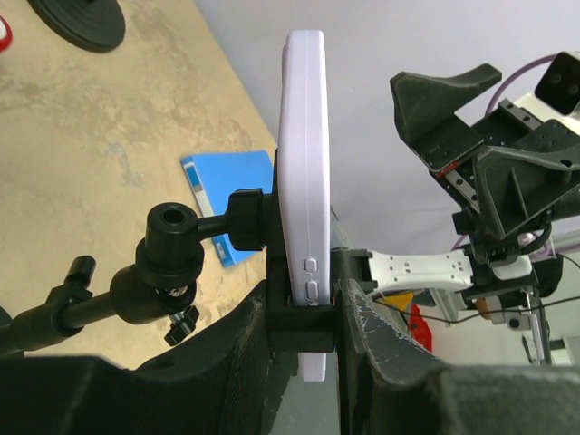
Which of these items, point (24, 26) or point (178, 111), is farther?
point (178, 111)

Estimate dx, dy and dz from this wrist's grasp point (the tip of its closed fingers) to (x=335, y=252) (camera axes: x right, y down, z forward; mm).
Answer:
(62, 26, 439)

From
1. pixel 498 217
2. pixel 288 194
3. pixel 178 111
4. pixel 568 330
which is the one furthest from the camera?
pixel 568 330

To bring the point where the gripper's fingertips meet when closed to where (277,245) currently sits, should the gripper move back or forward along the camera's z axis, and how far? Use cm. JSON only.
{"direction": "back", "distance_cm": 2.0}

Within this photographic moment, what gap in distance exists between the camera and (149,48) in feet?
1.866

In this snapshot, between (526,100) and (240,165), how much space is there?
0.430m

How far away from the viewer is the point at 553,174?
0.824ft

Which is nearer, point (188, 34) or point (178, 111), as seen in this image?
point (178, 111)

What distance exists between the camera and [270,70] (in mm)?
769

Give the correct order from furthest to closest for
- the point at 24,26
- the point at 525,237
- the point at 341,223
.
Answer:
1. the point at 341,223
2. the point at 24,26
3. the point at 525,237

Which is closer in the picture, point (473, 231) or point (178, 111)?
point (473, 231)

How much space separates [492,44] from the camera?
61.7 cm

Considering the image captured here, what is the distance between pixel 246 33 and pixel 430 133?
0.537 meters

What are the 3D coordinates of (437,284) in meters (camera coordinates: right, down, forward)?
(0.235, 0.106, 0.597)

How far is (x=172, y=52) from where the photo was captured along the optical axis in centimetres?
60.7

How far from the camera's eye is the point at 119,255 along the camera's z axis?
1.417ft

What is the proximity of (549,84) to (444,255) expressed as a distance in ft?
1.182

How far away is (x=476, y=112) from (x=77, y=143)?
24.41 inches

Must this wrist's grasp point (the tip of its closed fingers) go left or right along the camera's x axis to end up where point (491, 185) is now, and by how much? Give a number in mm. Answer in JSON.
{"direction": "right", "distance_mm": 121}

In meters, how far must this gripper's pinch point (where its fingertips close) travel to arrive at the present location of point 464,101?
0.259

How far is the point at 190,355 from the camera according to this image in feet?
0.238

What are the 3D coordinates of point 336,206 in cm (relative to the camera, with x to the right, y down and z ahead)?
(10.8, -2.6, 88.4)

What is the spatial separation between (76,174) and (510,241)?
1.503 feet

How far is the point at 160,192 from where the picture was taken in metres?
0.505

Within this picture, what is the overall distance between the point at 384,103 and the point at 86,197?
0.533m

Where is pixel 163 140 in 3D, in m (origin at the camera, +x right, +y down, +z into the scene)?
(-0.165, -0.101, 0.536)

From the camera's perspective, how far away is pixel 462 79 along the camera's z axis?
0.317 metres
